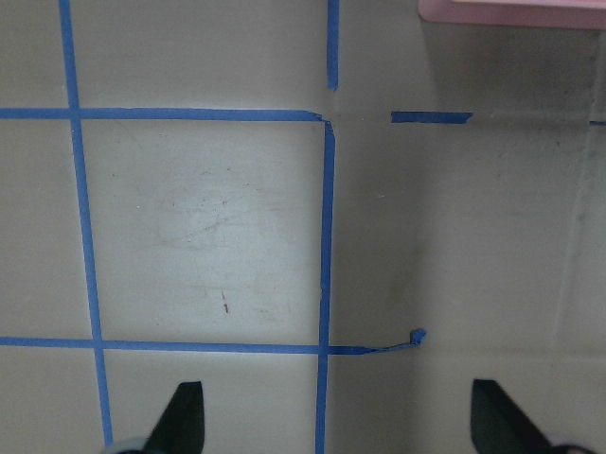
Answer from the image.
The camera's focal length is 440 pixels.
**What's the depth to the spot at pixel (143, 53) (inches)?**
15.7

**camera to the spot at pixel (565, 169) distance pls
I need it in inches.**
16.3

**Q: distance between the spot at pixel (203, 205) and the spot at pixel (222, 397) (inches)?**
8.4

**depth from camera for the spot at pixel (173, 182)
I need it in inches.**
16.8

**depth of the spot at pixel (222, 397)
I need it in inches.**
18.9

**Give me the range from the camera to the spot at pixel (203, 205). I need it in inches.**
17.0

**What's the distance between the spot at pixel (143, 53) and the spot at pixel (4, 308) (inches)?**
12.0

